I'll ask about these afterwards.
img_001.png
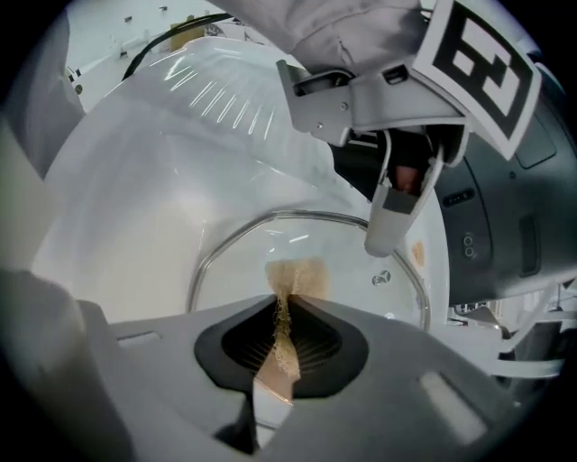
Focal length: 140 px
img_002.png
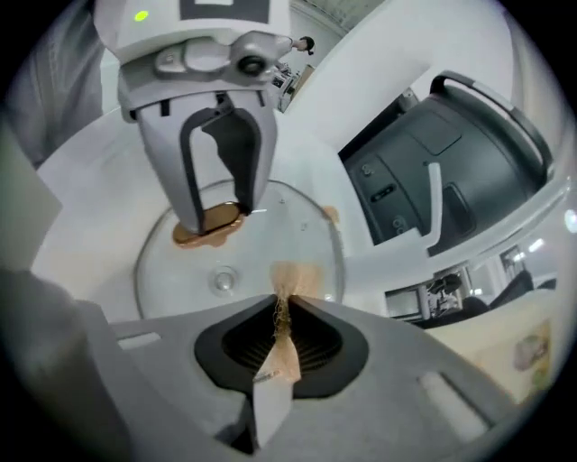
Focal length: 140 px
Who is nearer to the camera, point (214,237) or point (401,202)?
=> point (214,237)
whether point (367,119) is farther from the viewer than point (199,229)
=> yes
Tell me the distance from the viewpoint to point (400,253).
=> 11.2 cm
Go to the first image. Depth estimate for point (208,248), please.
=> 17.6 cm
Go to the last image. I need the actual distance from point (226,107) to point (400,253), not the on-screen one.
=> 19.5 cm
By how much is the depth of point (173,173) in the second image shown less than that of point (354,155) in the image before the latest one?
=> 2.9 cm
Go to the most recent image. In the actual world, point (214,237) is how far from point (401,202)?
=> 44.3 cm
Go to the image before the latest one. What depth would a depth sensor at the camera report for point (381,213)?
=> 8.5 cm
